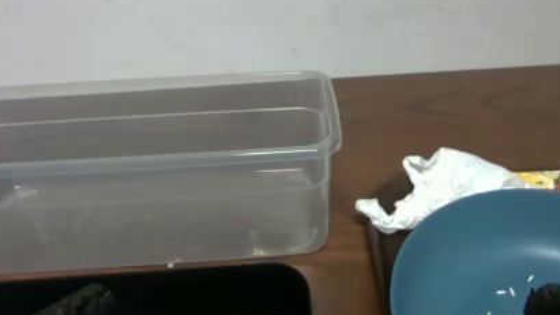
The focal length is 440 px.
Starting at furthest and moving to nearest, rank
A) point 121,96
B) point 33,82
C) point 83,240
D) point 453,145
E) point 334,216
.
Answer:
point 33,82 → point 453,145 → point 121,96 → point 334,216 → point 83,240

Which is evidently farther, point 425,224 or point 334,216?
point 334,216

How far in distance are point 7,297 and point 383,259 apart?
0.793 ft

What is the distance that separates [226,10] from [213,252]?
1.156 ft

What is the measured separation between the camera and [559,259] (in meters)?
0.287

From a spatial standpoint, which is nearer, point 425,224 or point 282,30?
point 425,224

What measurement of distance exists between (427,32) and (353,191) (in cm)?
30.4

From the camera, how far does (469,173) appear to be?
35.4 centimetres

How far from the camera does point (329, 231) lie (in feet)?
1.166

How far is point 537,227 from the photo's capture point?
293 millimetres

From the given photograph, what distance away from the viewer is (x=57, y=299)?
282 millimetres

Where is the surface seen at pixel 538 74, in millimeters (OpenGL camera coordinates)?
(358, 115, -577)

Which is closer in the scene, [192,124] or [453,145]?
[192,124]

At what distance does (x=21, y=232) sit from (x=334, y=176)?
253 mm

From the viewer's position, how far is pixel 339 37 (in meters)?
0.590

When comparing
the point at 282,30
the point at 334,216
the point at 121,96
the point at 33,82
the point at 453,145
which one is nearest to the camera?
the point at 334,216

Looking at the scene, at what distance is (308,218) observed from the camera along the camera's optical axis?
0.317 metres

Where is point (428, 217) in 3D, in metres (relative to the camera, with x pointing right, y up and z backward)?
(0.096, -0.038, -0.277)

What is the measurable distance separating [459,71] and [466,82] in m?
0.040

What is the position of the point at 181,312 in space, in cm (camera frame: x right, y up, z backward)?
(-6.1, -9.8, -28.6)

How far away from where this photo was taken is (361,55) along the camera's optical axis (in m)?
0.601

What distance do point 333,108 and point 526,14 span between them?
0.417 meters

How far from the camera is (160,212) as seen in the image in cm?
31.4
